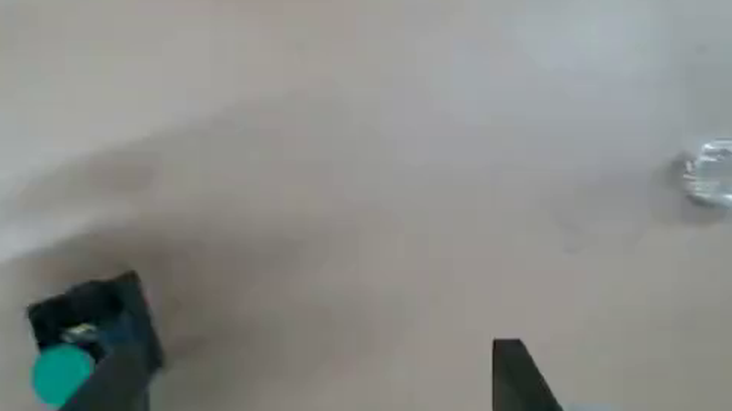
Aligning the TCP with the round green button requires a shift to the left.
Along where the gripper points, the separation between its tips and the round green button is 0.206 metres.
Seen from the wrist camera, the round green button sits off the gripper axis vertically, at 0.115 metres down.
